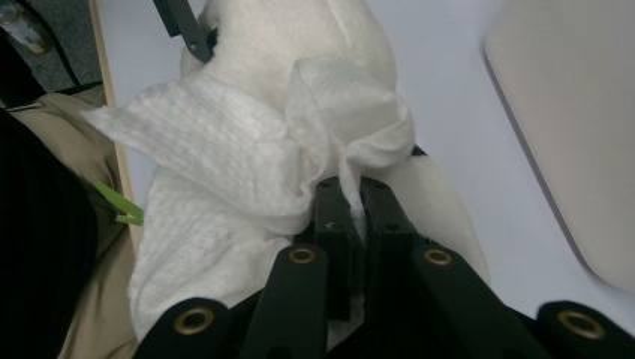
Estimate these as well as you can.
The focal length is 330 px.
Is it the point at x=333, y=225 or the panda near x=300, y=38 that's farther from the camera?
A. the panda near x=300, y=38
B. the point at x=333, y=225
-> A. the panda near x=300, y=38
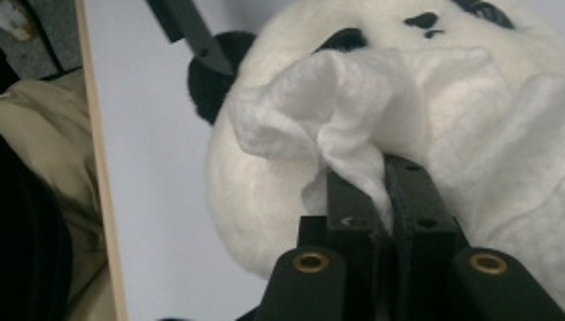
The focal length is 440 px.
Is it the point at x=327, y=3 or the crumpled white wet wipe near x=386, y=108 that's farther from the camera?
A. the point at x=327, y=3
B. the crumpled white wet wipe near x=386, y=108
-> A. the point at x=327, y=3
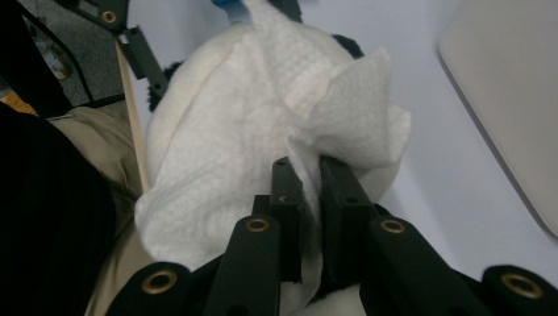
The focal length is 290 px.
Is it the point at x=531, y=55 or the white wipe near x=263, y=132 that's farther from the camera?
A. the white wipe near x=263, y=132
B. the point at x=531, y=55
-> B. the point at x=531, y=55
